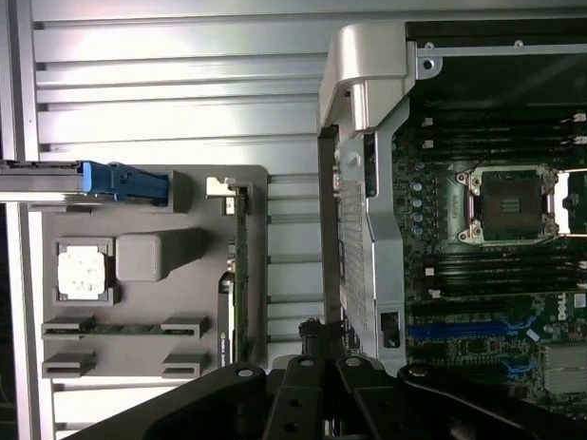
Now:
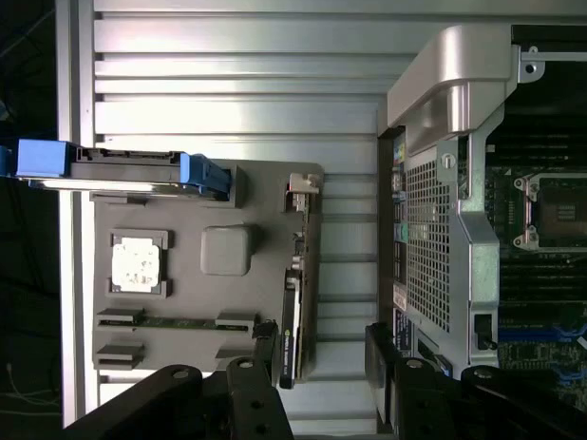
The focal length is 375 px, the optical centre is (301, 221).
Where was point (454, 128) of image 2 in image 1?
[357, 127]
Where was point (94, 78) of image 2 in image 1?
[36, 88]
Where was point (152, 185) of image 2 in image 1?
[63, 195]
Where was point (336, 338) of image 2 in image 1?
[288, 339]
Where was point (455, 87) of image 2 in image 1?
[355, 86]
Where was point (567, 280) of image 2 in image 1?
[514, 273]
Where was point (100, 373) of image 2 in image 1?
[53, 382]
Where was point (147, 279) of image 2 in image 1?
[94, 287]
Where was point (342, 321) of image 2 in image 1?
[294, 321]
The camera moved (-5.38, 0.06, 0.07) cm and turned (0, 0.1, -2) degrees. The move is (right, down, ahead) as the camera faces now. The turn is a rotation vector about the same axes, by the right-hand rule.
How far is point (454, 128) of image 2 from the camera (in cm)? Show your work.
In image 1: (357, 127)
Lens distortion: small
With the camera's turn undone = (357, 127) rotated by (0, -0.1, 2) degrees = (360, 129)
Parallax in x = 360 - 454 = -94 px
Pixels from centre = 360 - 301 = 59 px
Depth = (focal length * move right - pixels from centre * move ahead) / parallax = (375 * (-5.38) - 59 * 0.07) / (-94) = (-2017.5 - 4.13) / (-94) = -2021.63 / (-94) = 21.5 cm
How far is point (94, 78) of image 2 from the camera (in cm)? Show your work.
In image 1: (36, 88)
Lens distortion: small
With the camera's turn undone = (36, 88) rotated by (0, -0.1, 2) degrees = (40, 79)
Parallax in x = 40 - 94 = -54 px
Pixels from centre = 40 - 301 = -261 px
Depth = (focal length * move right - pixels from centre * move ahead) / parallax = (375 * (-5.38) - (-261) * 0.07) / (-54) = (-2017.5 - (-18.27)) / (-54) = -1999.23 / (-54) = 37.0 cm
